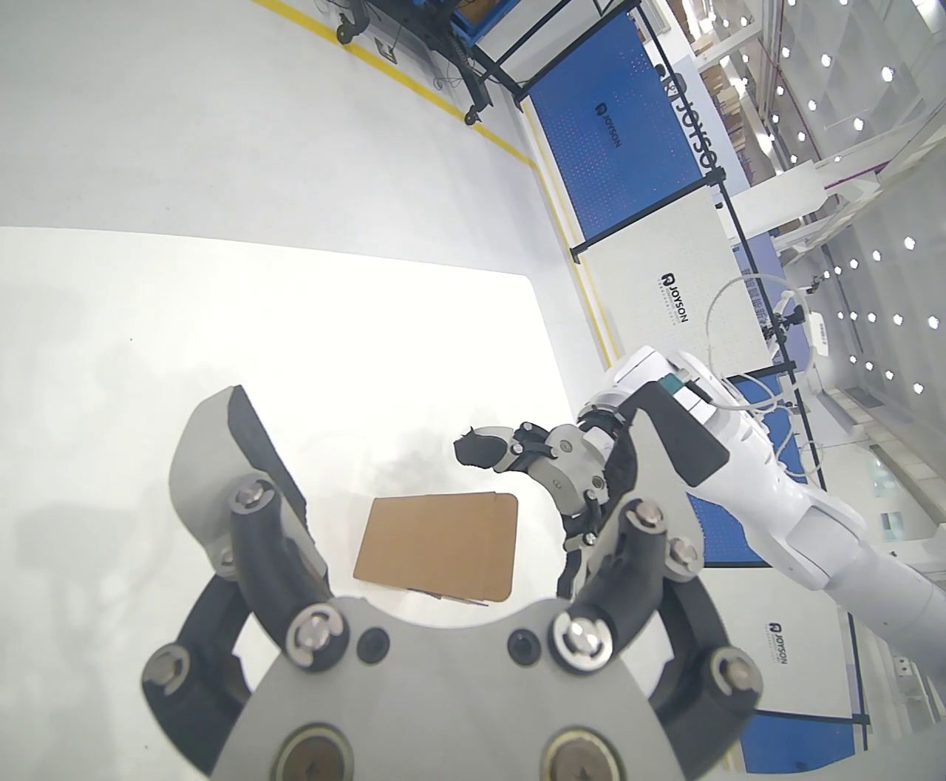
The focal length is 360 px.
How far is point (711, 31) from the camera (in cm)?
305.4
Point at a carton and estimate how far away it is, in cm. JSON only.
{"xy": [441, 544], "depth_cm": 27.9}
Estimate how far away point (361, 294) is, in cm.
43.6
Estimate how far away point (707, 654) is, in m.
0.07
